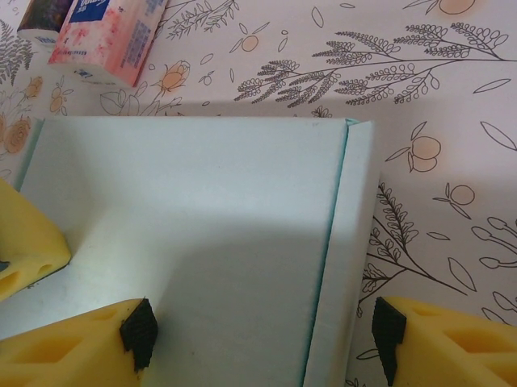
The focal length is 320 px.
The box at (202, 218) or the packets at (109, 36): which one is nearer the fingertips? The box
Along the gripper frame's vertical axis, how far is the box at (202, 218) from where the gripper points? Up 2.5 cm
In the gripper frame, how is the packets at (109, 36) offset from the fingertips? Left 8.1 cm, then up 7.7 cm, then forward 11.6 cm
